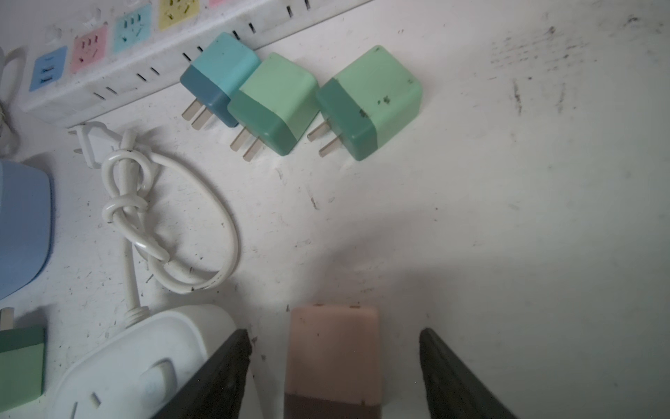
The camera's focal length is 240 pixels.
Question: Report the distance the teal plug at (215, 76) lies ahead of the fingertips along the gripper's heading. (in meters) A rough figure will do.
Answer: 0.11 meters

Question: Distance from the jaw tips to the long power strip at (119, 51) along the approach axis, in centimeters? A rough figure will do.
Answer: 15 centimeters

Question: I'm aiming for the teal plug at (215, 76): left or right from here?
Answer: Left

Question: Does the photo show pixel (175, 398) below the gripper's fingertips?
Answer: Yes

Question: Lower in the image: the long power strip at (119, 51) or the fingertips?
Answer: The fingertips

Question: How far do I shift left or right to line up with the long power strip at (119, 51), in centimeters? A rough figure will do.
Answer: Left: 16 centimeters

